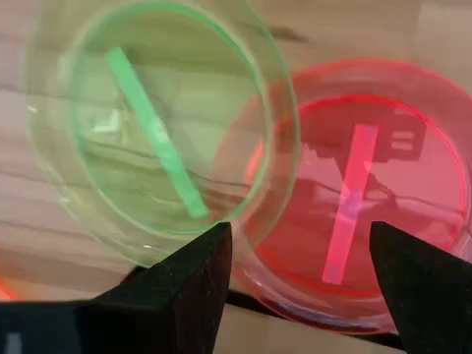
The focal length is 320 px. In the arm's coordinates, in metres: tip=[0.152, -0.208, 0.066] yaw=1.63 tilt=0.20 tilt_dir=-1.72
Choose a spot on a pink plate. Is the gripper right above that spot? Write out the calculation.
Pink plate: pixel (376, 187)
Spot straight below the gripper: (320, 171)
Error right in the picture ~ 0.031 m
Error up in the picture ~ -0.008 m
Picture right, in the arm's axes = (cos(yaw), sin(yaw)) = (cos(1.63), sin(1.63)) = (-0.059, 0.998)
Picture up, in the arm's axes = (-sin(yaw), cos(yaw)) = (-0.998, -0.059)
Move = error right * picture right + error up * picture up = 0.031 * (-0.059, 0.998) + (-0.008) * (-0.998, -0.059) = (0.006, 0.031) m
Goal = tip + move = (0.152, -0.208) + (0.006, 0.031) = (0.158, -0.177) m
Distance to move = sqrt(0.006**2 + 0.031**2) = 0.032 m
Lined up (within 0.02 m)? 0.032 >= 0.02, so no
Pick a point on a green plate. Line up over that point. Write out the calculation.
Green plate: pixel (159, 128)
Spot straight below the gripper: (320, 171)
Error right in the picture ~ -0.094 m
Error up in the picture ~ 0.022 m
Picture right, in the arm's axes = (cos(yaw), sin(yaw)) = (cos(1.63), sin(1.63)) = (-0.059, 0.998)
Picture up, in the arm's axes = (-sin(yaw), cos(yaw)) = (-0.998, -0.059)
Move = error right * picture right + error up * picture up = -0.094 * (-0.059, 0.998) + 0.022 * (-0.998, -0.059) = (-0.016, -0.095) m
Goal = tip + move = (0.152, -0.208) + (-0.016, -0.095) = (0.136, -0.303) m
Distance to move = sqrt((-0.016)**2 + (-0.095)**2) = 0.096 m
Lined up before moving (within 0.02 m)? 0.096 >= 0.02, so no
